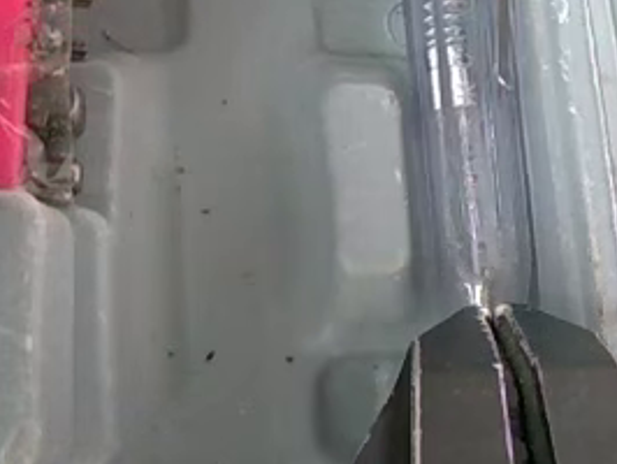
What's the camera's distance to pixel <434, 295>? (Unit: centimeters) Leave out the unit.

10.7

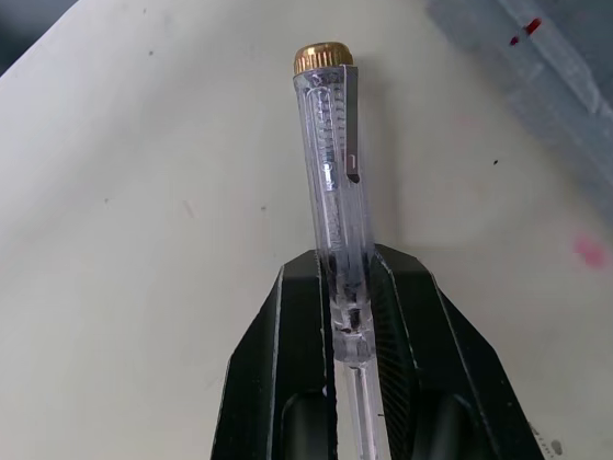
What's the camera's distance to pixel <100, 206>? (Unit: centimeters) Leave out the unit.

10.8

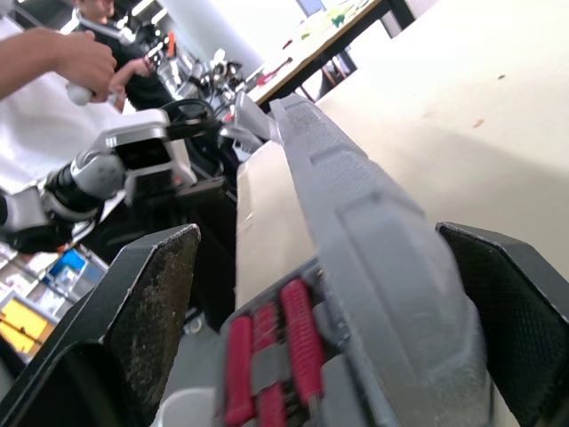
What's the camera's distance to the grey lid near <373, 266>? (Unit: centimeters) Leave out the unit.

6.6

